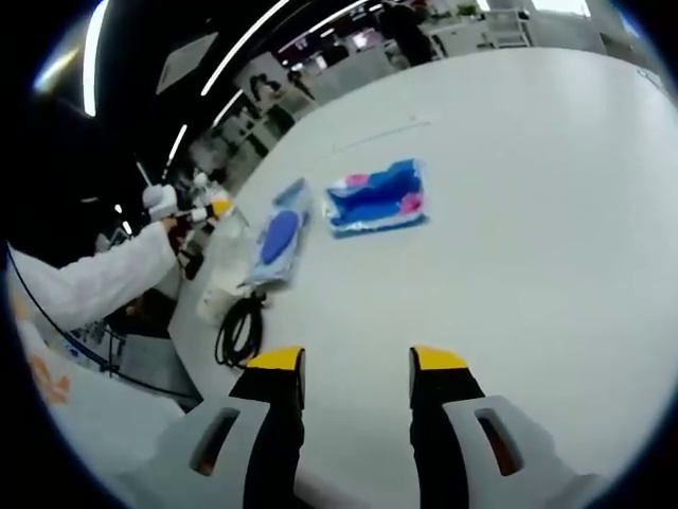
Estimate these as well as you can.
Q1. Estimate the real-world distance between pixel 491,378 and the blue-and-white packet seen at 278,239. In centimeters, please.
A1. 34.2cm.

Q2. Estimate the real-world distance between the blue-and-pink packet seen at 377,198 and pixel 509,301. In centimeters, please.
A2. 19.1cm.

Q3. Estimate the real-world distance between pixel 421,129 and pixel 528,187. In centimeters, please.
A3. 22.9cm.

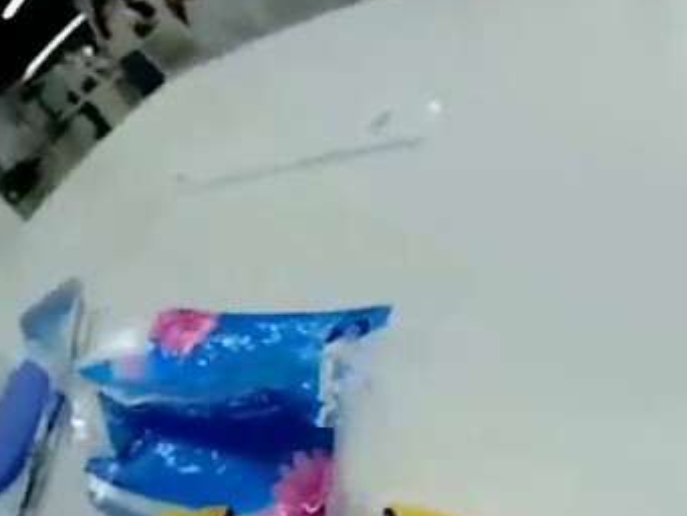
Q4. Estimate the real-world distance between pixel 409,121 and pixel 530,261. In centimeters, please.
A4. 15.5cm.

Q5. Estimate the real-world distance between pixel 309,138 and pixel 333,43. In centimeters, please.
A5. 28.9cm.

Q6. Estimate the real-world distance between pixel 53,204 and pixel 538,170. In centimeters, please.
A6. 73.4cm.

